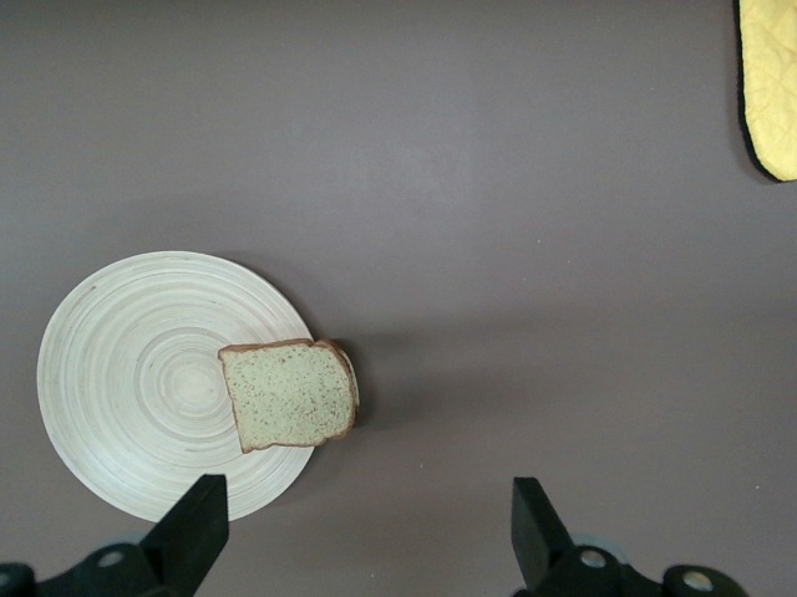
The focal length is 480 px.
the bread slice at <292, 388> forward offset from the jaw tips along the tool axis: 319 mm
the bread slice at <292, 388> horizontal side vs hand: left
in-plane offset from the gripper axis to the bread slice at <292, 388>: left by 102 mm / down by 51 mm
